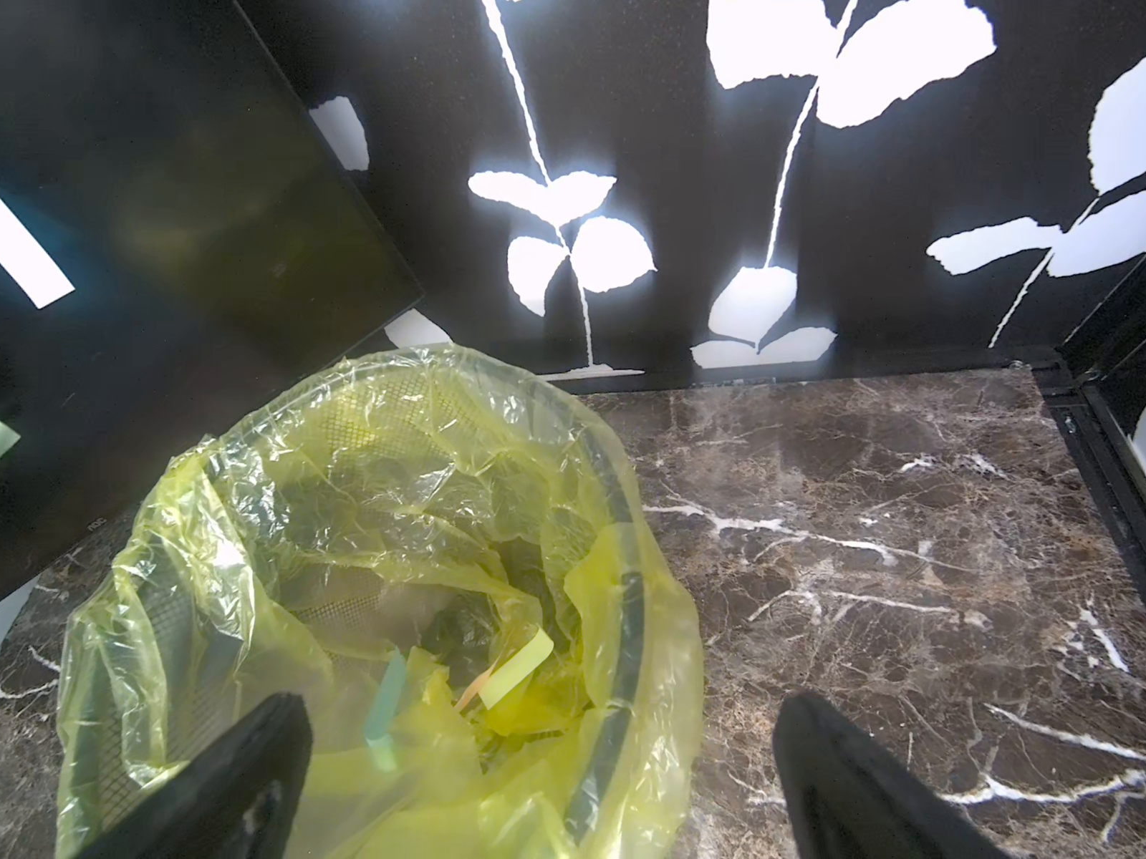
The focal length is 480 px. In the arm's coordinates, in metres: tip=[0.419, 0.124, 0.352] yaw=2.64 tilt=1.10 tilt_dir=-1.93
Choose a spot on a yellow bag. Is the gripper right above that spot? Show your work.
Yellow bag: at (212, 610)
Where the gripper would land: (593, 750)
Offset right in the picture: about -0.191 m
Offset up in the picture: about 0.059 m
Picture right, in the arm's axes = (cos(yaw), sin(yaw)) = (cos(2.64), sin(2.64)) = (-0.877, 0.481)
Picture up, in the arm's axes = (-sin(yaw), cos(yaw)) = (-0.481, -0.877)
Move = offset right * picture right + offset up * picture up = -0.191 * (-0.877, 0.481) + 0.059 * (-0.481, -0.877) = (0.139, -0.144) m
New position = tip + move = (0.419, 0.124) + (0.139, -0.144) = (0.558, -0.020) m
Distance to move = sqrt(0.139^2 + (-0.144)^2) = 0.200 m
Lined up (within 0.02 m)? 0.200 >= 0.02, so no
